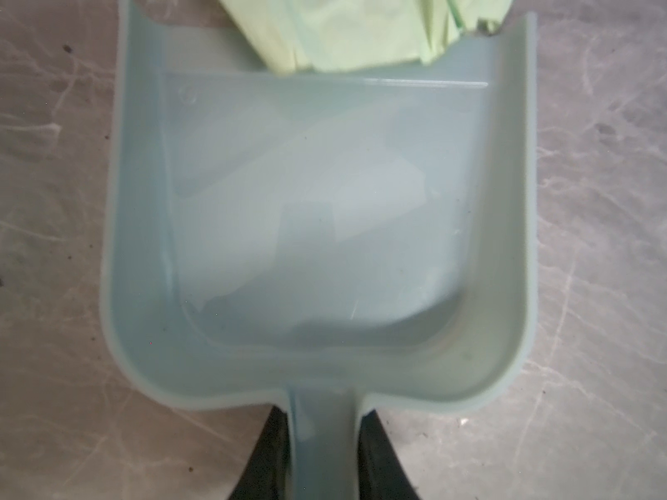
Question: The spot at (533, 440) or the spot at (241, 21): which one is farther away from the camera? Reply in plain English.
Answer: I'd go with the spot at (533, 440).

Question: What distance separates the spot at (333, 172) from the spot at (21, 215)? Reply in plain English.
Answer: Around 11.1 cm.

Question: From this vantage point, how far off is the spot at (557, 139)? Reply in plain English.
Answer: About 10.4 cm.

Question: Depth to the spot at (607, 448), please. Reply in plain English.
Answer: It's 11.2 cm away.

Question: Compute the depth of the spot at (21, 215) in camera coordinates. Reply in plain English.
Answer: 9.4 cm or so.

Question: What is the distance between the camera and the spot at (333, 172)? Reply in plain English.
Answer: Depth: 9.6 cm.

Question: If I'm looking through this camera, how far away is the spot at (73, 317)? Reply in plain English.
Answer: It's 9.7 cm away.

